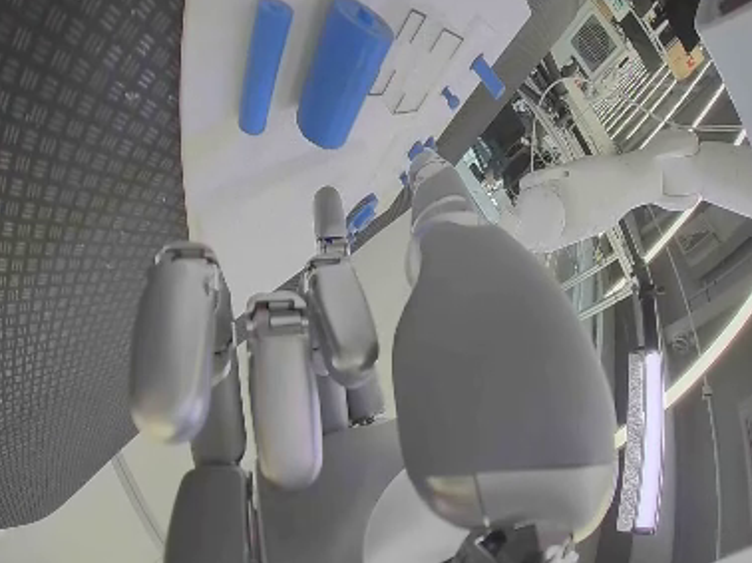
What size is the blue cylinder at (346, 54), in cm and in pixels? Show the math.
True size ≈ 6.4 cm
Opposite edges: (308, 138), (368, 8)
Apparent size = √((368 - 308)² + (138 - 8)²) = 143 px
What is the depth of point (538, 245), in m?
0.407
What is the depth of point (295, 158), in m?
0.184
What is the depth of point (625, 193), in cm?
35.0
